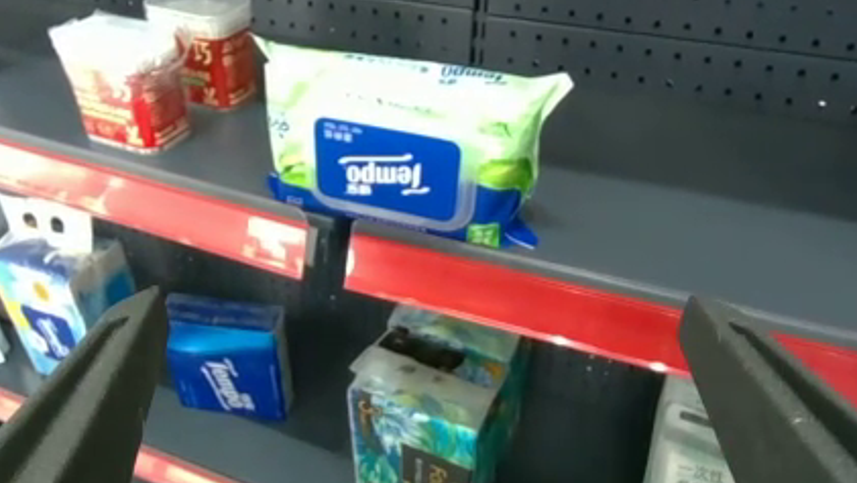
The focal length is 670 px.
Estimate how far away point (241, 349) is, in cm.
72.1
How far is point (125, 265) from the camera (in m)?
0.781
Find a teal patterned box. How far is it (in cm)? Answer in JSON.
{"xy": [434, 394], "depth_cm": 60.0}
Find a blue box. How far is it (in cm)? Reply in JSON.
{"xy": [226, 345], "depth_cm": 72.2}
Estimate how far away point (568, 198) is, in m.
0.479
